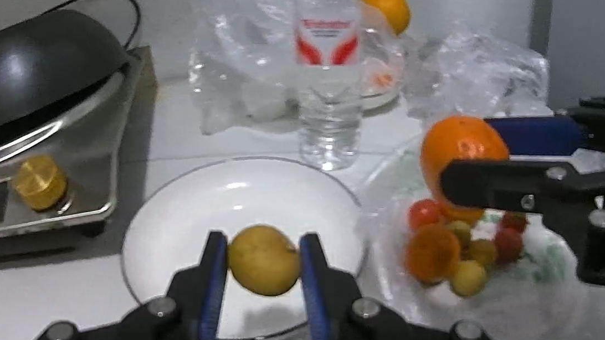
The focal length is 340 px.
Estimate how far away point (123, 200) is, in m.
0.325
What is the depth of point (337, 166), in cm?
33.5
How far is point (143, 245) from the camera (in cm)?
23.9
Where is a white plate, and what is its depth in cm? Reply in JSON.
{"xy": [227, 197], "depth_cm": 29.4}
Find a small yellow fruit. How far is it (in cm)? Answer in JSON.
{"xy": [264, 259], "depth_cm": 10.8}
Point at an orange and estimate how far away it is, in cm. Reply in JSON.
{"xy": [458, 137], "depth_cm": 11.9}
